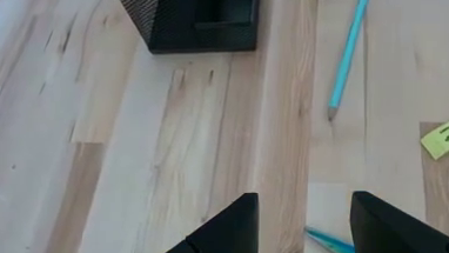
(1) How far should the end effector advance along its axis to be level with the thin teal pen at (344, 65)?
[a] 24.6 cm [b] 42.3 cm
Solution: [a]
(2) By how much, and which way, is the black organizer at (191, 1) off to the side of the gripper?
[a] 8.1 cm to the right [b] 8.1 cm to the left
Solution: [b]
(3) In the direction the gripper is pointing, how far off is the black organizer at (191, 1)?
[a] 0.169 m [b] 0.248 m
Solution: [b]
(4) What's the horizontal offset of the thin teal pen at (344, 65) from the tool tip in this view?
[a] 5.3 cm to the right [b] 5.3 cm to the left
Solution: [a]
